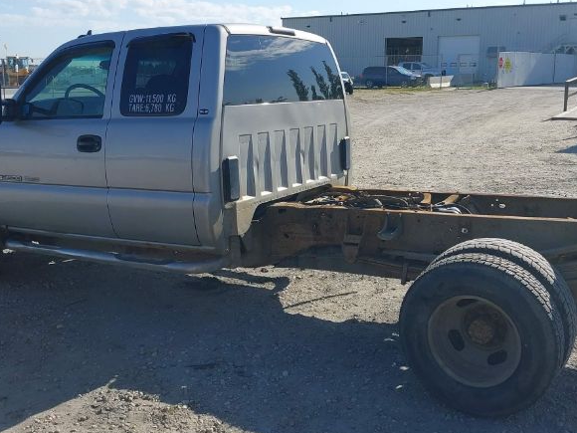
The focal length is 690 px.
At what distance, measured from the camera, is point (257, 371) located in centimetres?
459

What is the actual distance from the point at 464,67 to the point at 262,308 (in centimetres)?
4930

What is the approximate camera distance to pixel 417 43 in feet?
184

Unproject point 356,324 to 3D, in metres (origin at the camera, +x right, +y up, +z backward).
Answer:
(0.52, -0.83, -5.29)

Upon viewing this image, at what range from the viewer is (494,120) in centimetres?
2093

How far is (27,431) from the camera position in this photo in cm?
400

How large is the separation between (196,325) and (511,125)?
1599 cm

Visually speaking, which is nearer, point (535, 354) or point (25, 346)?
point (535, 354)

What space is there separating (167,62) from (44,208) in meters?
1.65

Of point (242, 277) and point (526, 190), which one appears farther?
point (526, 190)

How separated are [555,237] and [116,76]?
131 inches

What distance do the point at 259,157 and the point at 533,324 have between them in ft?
7.66

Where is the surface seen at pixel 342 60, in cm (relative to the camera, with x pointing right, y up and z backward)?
(463, 1335, -5806)

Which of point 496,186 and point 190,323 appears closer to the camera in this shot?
point 190,323

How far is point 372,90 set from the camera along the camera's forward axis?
1654 inches

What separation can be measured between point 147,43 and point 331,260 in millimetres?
2111

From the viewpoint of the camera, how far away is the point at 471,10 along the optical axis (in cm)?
5262

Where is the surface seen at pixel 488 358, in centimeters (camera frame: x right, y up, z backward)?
(115, -82, -395)

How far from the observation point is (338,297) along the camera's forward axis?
233 inches

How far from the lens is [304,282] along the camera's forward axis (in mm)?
6351

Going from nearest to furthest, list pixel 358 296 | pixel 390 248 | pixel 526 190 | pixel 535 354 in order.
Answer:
pixel 535 354 < pixel 390 248 < pixel 358 296 < pixel 526 190

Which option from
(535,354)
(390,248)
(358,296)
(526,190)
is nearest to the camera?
(535,354)

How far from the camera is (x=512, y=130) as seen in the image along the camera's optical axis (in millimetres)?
18088
